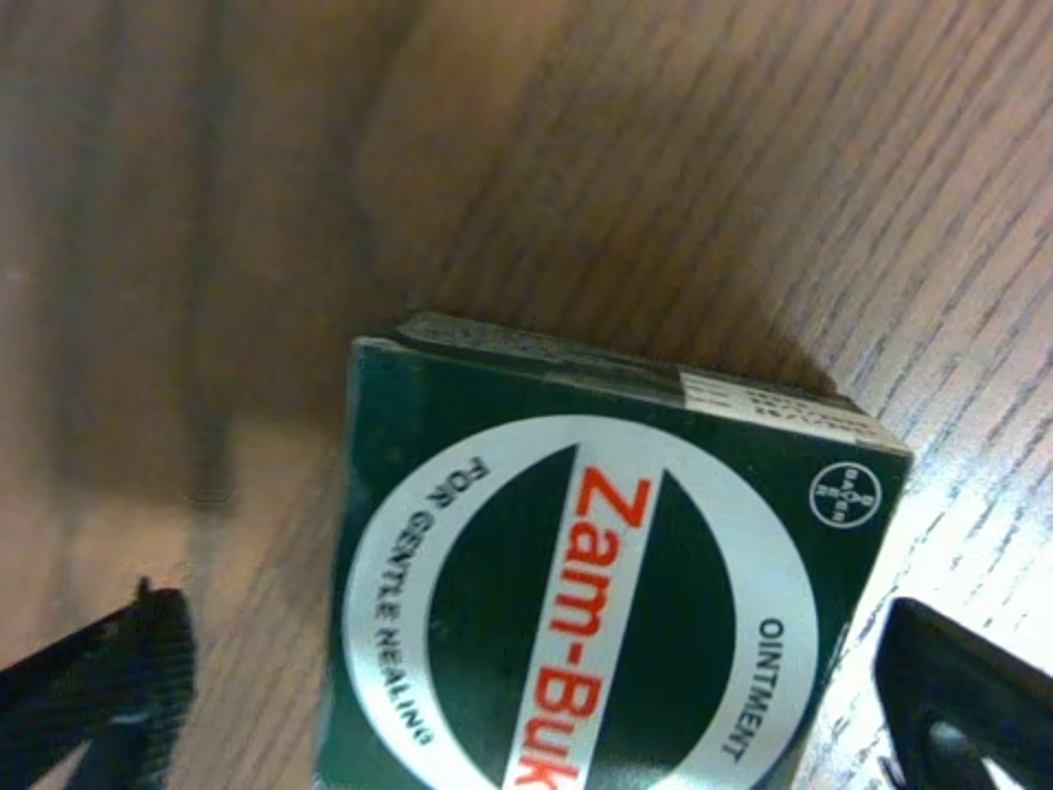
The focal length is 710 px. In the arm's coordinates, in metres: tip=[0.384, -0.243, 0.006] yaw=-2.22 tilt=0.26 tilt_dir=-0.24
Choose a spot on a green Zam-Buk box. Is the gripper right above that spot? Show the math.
Green Zam-Buk box: at (604, 582)
Where the gripper would land: (531, 653)
Offset right in the picture: about 0.009 m
Offset up in the picture: about 0.016 m
Picture right, in the arm's axes = (cos(yaw), sin(yaw)) = (cos(-2.22), sin(-2.22)) = (-0.605, -0.797)
Picture up, in the arm's axes = (-sin(yaw), cos(yaw)) = (0.797, -0.605)
Move = offset right * picture right + offset up * picture up = 0.009 * (-0.605, -0.797) + 0.016 * (0.797, -0.605) = (0.007, -0.017) m
Target = tip + move = (0.384, -0.243) + (0.007, -0.017) = (0.391, -0.260) m
Length of the move = sqrt(0.007^2 + (-0.017)^2) = 0.018 m
Lined up (within 0.02 m)? 0.018 < 0.02, so yes
